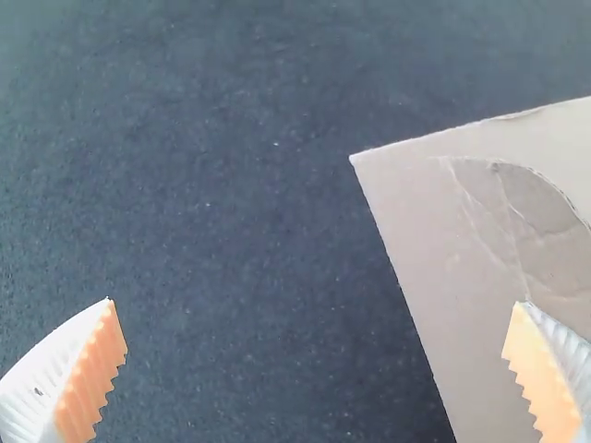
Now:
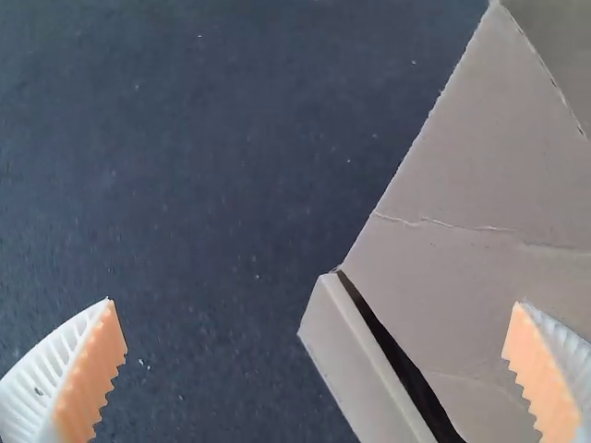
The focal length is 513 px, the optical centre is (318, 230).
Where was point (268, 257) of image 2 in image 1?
[359, 414]
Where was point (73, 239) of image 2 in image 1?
[145, 384]
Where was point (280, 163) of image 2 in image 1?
[371, 310]
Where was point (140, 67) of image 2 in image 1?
[209, 178]
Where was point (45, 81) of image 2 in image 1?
[95, 181]
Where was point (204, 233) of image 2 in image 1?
[293, 387]
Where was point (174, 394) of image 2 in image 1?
out of view
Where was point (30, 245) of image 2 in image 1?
hidden
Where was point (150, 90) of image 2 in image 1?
[224, 211]
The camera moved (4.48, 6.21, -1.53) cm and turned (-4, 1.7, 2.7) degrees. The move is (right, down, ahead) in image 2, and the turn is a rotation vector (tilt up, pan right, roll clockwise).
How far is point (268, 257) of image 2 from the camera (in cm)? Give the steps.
Match in image 1: (359, 414)
Lens distortion: too large to triangulate
Depth by eye ≈ 27.2 cm
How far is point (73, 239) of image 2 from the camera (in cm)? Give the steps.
Match in image 1: (145, 384)
Lens distortion: too large to triangulate
Depth by eye ≈ 25.7 cm
